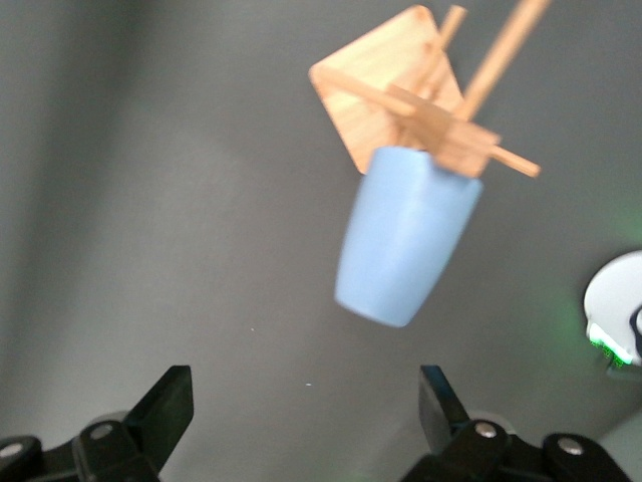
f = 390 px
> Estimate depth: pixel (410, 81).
about 48.4 cm
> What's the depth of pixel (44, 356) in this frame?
about 73.9 cm
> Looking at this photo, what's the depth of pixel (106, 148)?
about 55.8 cm
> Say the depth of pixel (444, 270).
about 60.9 cm
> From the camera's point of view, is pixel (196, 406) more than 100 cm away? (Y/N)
N
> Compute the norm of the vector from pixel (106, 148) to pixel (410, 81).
about 43.4 cm
